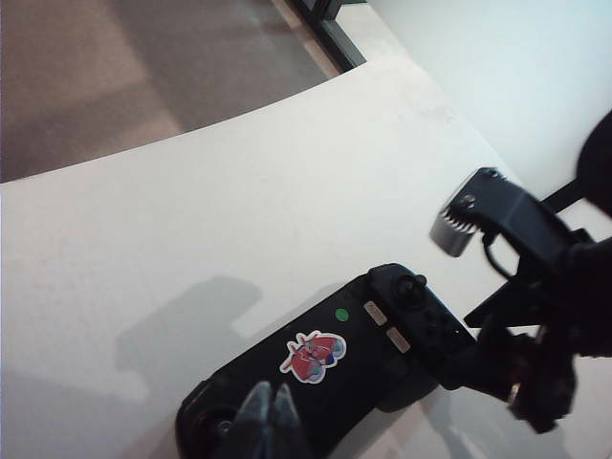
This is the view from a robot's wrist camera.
[request] Between the remote control seen at (354,373) and point (19,286), how far is it? No need to be exact. Say it as you would aloud.
[reply] twenty-three centimetres
[request] Between point (403,339) and point (354,388), how far is it? No need to be exact. Say it as you would aloud.
[reply] five centimetres
[request] Between point (120,139) and point (448,52), how far is it? No need to be exact. Say it as you would aloud.
[reply] one hundred five centimetres
[request] Between point (425,381) and point (230,42), how far is it? No need to be exact. Say it as you would aloud.
[reply] one hundred sixty-five centimetres
[request] Does the remote control seen at (354,373) lie farther from the camera than point (448,52)?
[reply] no
[request] Check whether the distance from the camera to point (425,381) exceeds 80 centimetres.
[reply] no
[request] what depth is point (120,139) at
No need to be exact. Say it as you would aloud.
[reply] one hundred thirty-three centimetres
[request] Depth estimate for point (230,42), please. No need to be exact. Say it as you would aloud.
[reply] one hundred sixty-nine centimetres
